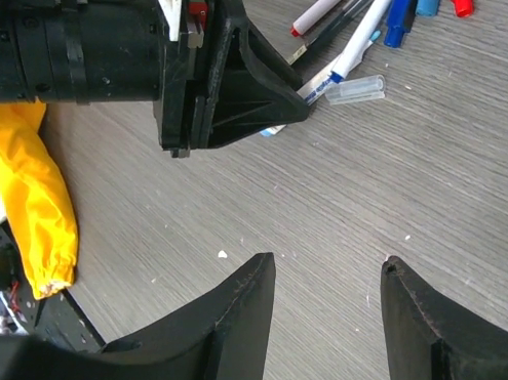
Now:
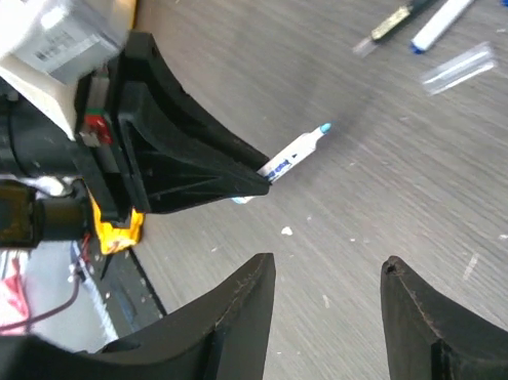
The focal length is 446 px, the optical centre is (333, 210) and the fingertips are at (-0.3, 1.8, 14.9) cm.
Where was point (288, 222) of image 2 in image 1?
[223, 246]
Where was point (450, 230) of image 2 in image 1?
[364, 237]
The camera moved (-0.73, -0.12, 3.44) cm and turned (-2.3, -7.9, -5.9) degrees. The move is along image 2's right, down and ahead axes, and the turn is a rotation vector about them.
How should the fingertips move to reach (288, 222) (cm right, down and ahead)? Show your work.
Same point in image 1: (223, 246)
Lens distortion: small
Without the rotation = (223, 246) rotated by (2.3, 7.9, 5.9) degrees = (284, 219)
Parallax in x = 284 - 288 = -4 px, too small to triangulate
Estimated depth ~ 34.5 cm
Right of the camera = (x - centre x) * depth / focal length = (288 - 333) * 34.5 / 446 = -3.5 cm
Down from the camera = (y - centre y) * depth / focal length = (222 - 210) * 34.5 / 446 = 0.9 cm
Offset = (right, down, depth) - fingertips = (-3.5, 0.9, 34.5) - (-0.3, 1.8, 14.9) = (-3.2, -0.9, 19.6) cm
Would closing now pinch that exact spot? no
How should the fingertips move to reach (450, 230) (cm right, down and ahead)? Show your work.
Same point in image 1: (364, 237)
Lens distortion: small
Without the rotation = (364, 237) rotated by (2.3, 7.9, 5.9) degrees = (424, 226)
Parallax in x = 424 - 450 = -26 px
Pixels from centre = 424 - 333 = 91 px
Depth = (focal length * move right - pixels from centre * move ahead) / parallax = (446 * (-0.73) - 91 * 3.44) / (-26) = (-325.58 - 313.04) / (-26) = -638.62 / (-26) = 24.6 cm
Right of the camera = (x - centre x) * depth / focal length = (450 - 333) * 24.6 / 446 = 6.5 cm
Down from the camera = (y - centre y) * depth / focal length = (230 - 210) * 24.6 / 446 = 1.1 cm
Offset = (right, down, depth) - fingertips = (6.5, 1.1, 24.6) - (-0.3, 1.8, 14.9) = (6.8, -0.7, 9.7) cm
Would closing now pinch that exact spot? no
